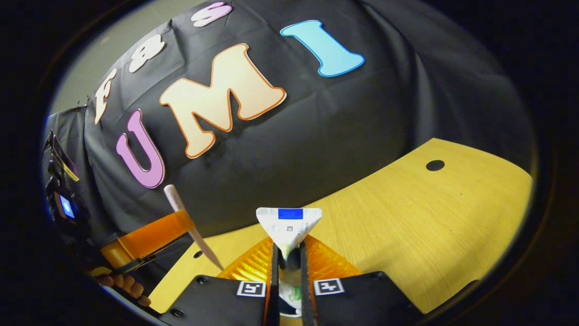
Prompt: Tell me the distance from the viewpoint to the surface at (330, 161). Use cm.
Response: Roughly 49.0 centimeters.

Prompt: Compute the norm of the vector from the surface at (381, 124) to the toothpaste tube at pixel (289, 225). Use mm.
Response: The distance is about 498 millimeters.

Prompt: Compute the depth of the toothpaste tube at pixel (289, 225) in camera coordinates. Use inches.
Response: 4.1 inches.

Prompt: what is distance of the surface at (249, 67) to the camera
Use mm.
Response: I'd estimate 396 millimeters.

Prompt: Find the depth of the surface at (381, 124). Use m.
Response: 0.455 meters from the camera.

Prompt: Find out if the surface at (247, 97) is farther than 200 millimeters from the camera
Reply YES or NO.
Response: YES

